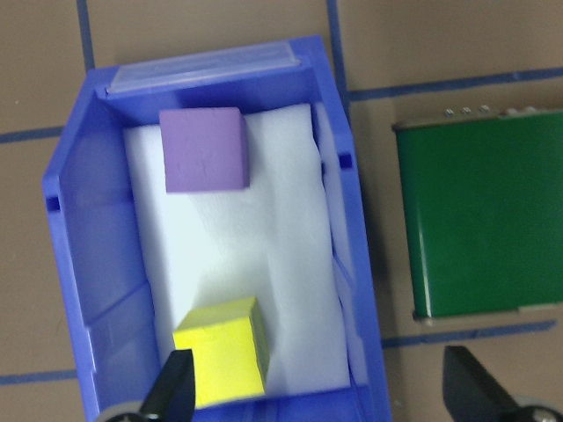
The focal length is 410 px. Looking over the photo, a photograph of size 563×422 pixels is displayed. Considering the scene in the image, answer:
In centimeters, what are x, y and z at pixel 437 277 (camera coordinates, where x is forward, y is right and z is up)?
(32.6, 12.2, -5.3)

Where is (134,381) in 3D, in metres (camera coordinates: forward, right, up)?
(0.325, -0.121, -0.136)

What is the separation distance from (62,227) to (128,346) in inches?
4.52

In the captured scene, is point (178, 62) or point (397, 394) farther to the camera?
point (397, 394)

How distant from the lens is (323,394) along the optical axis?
37.8 cm

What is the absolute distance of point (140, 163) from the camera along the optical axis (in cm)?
36.6

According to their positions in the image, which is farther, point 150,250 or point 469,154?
point 150,250

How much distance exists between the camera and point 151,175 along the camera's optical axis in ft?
1.202

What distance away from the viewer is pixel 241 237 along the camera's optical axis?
36.8 centimetres

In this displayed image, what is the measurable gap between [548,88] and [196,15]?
0.339m

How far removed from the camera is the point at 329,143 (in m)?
0.286

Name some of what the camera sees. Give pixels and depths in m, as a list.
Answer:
- purple block (203,150): 0.309 m
- yellow block (222,351): 0.311 m

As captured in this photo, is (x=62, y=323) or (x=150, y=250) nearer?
(x=150, y=250)

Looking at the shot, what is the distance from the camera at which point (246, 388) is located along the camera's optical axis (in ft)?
1.023

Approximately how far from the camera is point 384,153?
390 millimetres

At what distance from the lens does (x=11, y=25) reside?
394 millimetres

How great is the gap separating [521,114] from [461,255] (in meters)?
0.118

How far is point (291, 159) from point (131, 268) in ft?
0.548
